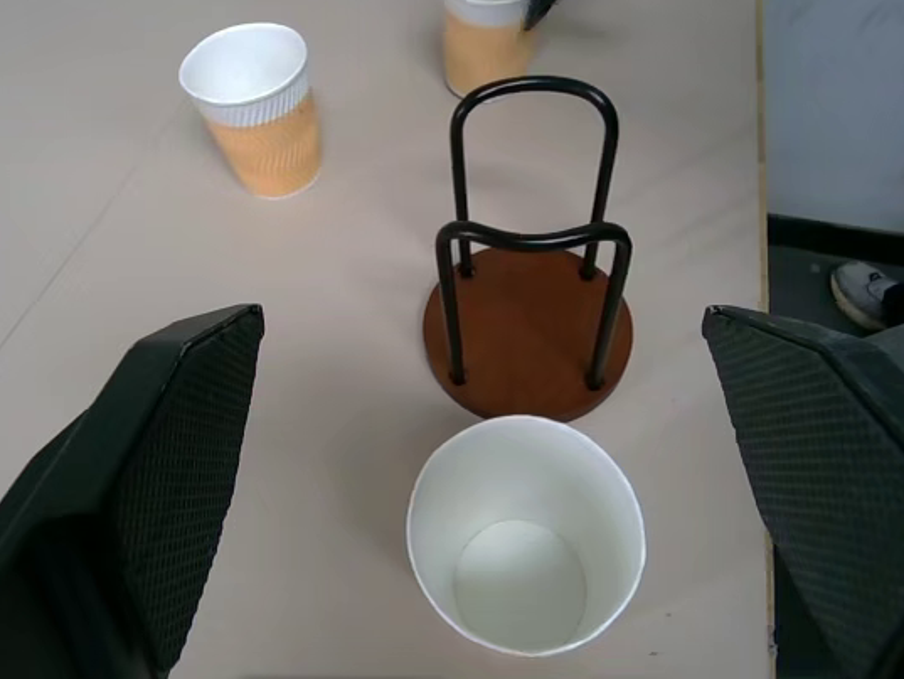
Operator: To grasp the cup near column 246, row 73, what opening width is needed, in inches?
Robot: Around 2.4 inches across.
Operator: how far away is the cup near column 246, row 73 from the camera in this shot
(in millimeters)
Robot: Looks like 388 millimeters.
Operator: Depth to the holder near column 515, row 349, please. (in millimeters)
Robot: Estimated at 323 millimeters.
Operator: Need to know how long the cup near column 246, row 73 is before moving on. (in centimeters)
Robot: It measures roughly 10.0 centimeters.
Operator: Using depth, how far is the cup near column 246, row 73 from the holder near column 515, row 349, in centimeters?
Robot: Around 22.4 centimeters, point to point.
